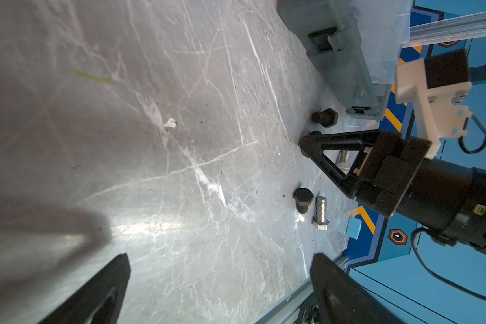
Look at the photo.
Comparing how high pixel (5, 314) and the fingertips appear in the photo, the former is lower.
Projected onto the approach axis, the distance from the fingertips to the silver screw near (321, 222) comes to 17.9 centimeters.
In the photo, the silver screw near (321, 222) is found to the right of the gripper.
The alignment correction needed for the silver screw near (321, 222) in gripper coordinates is 17.4 centimeters to the right and 15.2 centimeters down.
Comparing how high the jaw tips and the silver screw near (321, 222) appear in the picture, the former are lower.
